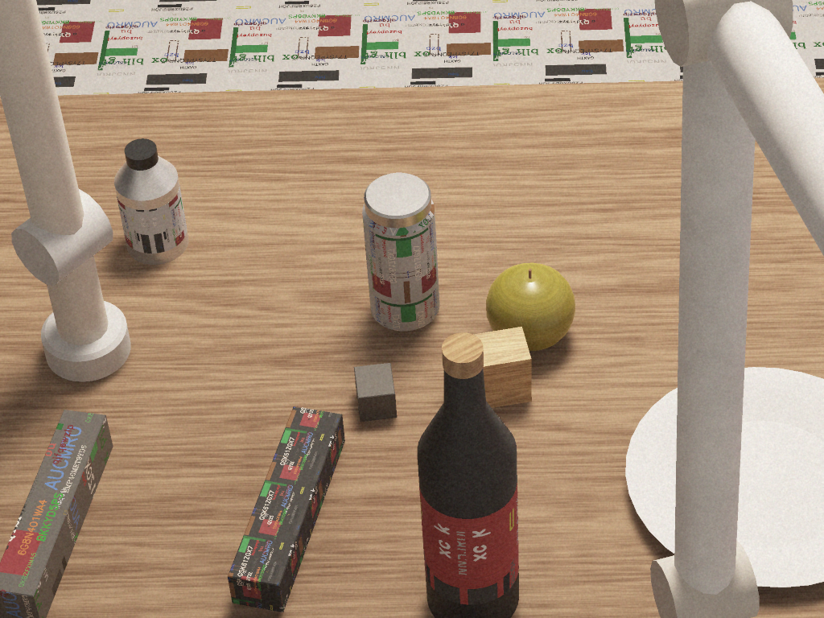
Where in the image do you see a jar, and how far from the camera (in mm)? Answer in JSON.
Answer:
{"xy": [401, 251], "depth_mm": 1882}

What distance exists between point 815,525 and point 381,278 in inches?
17.32

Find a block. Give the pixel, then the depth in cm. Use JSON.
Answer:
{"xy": [375, 392], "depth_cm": 187.0}

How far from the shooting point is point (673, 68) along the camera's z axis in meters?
3.398

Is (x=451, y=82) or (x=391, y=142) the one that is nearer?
(x=391, y=142)

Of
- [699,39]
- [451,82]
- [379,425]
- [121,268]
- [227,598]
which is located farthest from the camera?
[451,82]

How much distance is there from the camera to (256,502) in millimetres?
1785

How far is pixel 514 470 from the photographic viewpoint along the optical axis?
63.69 inches

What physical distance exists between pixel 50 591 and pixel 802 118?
863 millimetres

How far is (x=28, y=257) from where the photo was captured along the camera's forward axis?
184.8cm

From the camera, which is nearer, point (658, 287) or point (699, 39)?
point (699, 39)

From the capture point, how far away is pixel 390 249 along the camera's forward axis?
1.881 m

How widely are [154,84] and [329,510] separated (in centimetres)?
172.8

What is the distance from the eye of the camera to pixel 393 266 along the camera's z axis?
189.7 centimetres

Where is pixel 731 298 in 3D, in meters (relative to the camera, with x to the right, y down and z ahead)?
(0.201, -0.007, 1.344)

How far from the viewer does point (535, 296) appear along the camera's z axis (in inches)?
74.38

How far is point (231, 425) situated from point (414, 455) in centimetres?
16.8

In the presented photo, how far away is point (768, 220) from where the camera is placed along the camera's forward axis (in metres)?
2.043

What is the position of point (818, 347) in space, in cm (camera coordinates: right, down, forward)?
(36.8, 3.5, 192.7)
